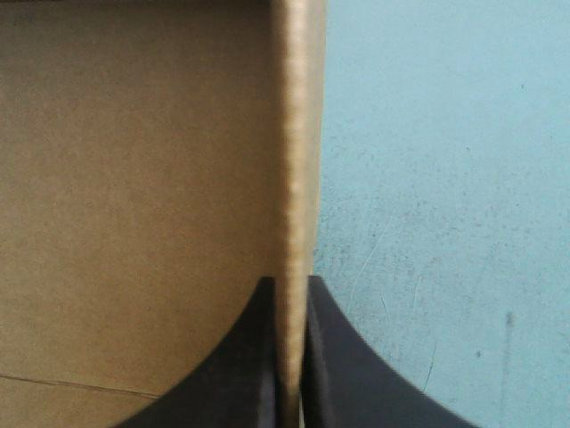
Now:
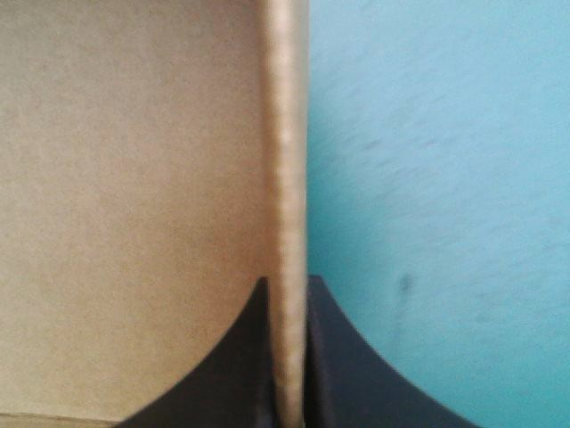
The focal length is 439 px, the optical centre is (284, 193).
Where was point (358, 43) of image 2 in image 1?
[466, 172]
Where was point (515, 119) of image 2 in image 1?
[560, 231]
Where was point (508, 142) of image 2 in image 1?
[557, 244]
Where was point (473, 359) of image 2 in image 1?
[541, 394]
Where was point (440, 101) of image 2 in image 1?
[515, 213]
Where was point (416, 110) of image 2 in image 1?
[500, 216]
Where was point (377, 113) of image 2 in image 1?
[476, 214]
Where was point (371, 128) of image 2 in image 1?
[472, 223]
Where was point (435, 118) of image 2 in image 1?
[512, 223]
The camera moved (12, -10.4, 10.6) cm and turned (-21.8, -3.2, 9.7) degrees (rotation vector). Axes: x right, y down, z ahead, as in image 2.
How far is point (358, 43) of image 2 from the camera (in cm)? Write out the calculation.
Match in image 1: (466, 172)
Lens distortion: small
With the camera's turn undone = (466, 172) rotated by (21.8, 3.2, -9.7) degrees = (496, -49)
Parallax in x = 496 − 358 = 138 px
Pixels from centre = 496 − 284 = 212 px
Depth = (focal length × move right − pixels from centre × move ahead) / parallax = (439 × 12 − 212 × 10.6) / 138 = (5268 − 2247.2) / 138 = 3020.8 / 138 = 21.9 cm
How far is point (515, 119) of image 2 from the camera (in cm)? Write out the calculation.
Match in image 1: (560, 231)
Lens distortion: small
With the camera's turn undone = (560, 231) rotated by (21.8, 3.2, -9.7) degrees = (603, 3)
Parallax in y = 3 − 119 = -116 px
Pixels from centre = 3 − 193 = -190 px
Depth = (focal length × move down − pixels from centre × move ahead) / parallax = (439 × (-10.4) − (-190) × 10.6) / (-116) = (-4565.6 − (-2014)) / (-116) = -2551.6 / (-116) = 22.0 cm
